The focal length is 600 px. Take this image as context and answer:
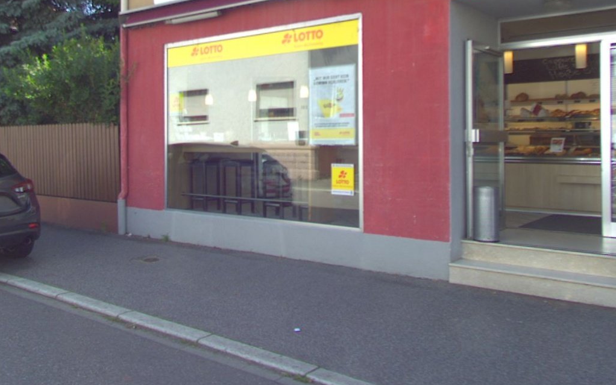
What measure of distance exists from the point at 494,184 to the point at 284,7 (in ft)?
9.73

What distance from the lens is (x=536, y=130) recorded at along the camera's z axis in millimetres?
8789

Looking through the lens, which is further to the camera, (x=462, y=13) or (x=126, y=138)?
(x=126, y=138)

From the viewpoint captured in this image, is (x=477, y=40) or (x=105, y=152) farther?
(x=105, y=152)

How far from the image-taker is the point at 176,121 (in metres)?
8.28

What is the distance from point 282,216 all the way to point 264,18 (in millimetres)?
2343

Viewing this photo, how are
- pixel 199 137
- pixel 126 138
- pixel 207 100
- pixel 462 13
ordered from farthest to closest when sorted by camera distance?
pixel 207 100 > pixel 126 138 > pixel 199 137 > pixel 462 13

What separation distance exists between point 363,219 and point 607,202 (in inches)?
123

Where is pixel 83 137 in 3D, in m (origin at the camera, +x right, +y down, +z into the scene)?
(-3.61, -0.86, 9.33)

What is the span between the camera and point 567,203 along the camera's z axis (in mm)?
8253

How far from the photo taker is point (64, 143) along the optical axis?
31.3 feet

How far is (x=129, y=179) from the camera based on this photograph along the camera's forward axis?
8.72 meters

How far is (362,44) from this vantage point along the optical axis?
250 inches

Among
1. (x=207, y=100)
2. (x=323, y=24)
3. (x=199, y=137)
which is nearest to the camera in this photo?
(x=323, y=24)

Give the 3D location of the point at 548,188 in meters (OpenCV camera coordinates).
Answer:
(3.13, -0.08, 8.34)

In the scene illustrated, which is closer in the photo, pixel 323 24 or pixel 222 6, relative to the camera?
pixel 323 24

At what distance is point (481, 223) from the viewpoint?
617cm

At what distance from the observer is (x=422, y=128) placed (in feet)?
19.9

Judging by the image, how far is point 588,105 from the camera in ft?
33.9

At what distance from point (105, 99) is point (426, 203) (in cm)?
503

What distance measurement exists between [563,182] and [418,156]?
10.1ft

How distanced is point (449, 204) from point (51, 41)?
7.88 m

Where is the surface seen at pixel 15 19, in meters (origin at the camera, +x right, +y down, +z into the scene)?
(-6.23, -3.56, 11.95)
